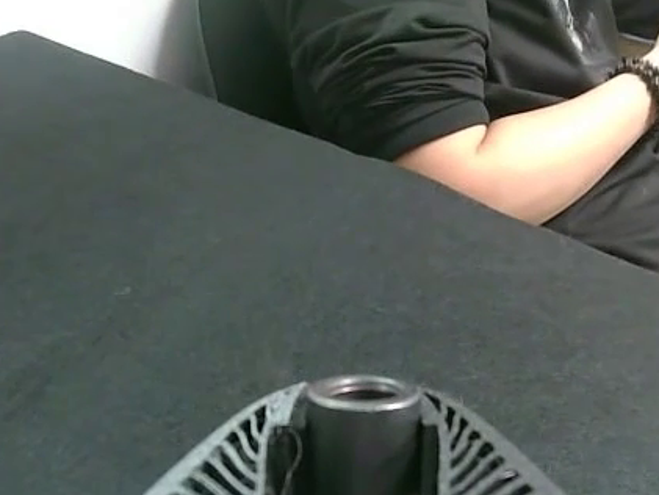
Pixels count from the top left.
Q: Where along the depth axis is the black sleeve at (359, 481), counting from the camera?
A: 115 millimetres
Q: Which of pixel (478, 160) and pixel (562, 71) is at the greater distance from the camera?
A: Pixel (562, 71)
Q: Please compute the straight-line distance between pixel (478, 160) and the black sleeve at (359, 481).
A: 394 millimetres
